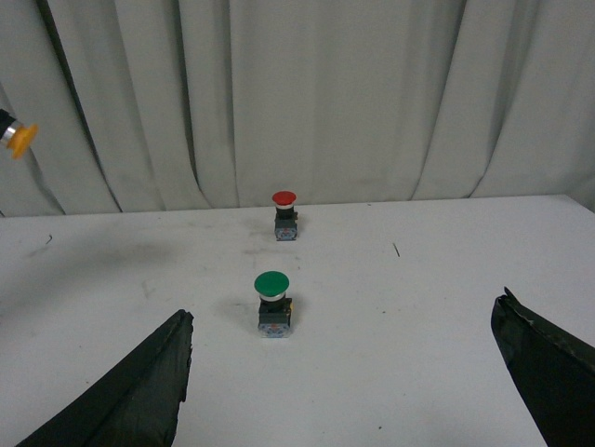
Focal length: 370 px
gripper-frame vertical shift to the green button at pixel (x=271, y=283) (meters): 0.184 down
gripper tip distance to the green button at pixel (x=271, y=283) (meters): 0.307
